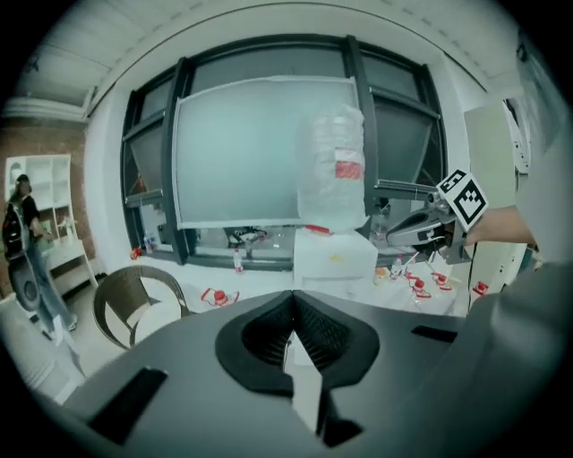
dist point (178, 201) to the dispenser near (333, 259) in inches? A rough figure will do.
=> The distance is about 55 inches.
Along the viewing direction, how far away is the dispenser near (333, 259) in inches? A rough figure will do.
=> It's about 17 inches away.
How far is point (315, 278) from where the picture was taken in inches? A rough figure will do.
=> It's roughly 18 inches from the lens.
What distance is point (217, 163) from the camera at in inches? A rough figure will do.
=> 39 inches, roughly.
If you measured straight from point (304, 197) to point (329, 140) with a ruler, what would you get in inches? A rough figure will do.
=> About 8 inches.
What's the camera depth reading for point (178, 201) in inches? A rough figure will do.
=> Somewhere near 42 inches.
If I'm looking through this camera, how far away is point (365, 208) in inches? A rough figure will do.
=> 38 inches or so.
Figure out whether point (329, 140) or point (297, 220) is nearer the camera.
=> Point (329, 140), by the look of it.
